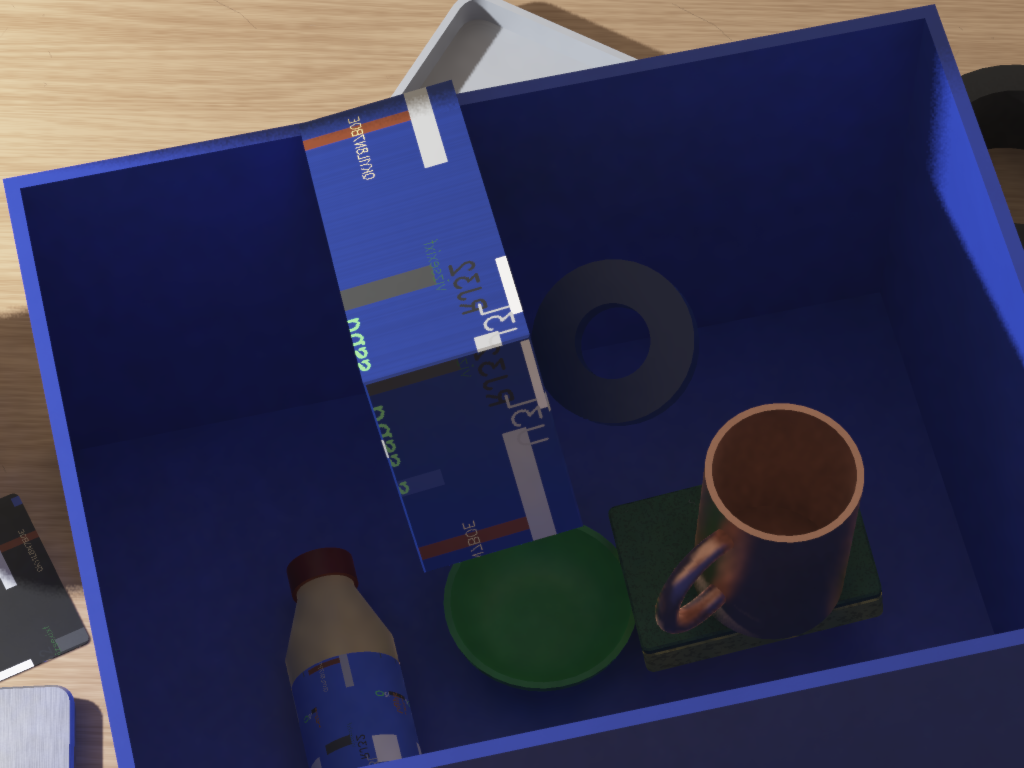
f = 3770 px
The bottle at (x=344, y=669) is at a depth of 1.6 m.
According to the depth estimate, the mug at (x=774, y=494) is 1.6 m from the camera.
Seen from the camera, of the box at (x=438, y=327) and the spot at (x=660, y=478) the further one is the spot at (x=660, y=478).
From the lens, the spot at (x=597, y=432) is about 1.7 m away.
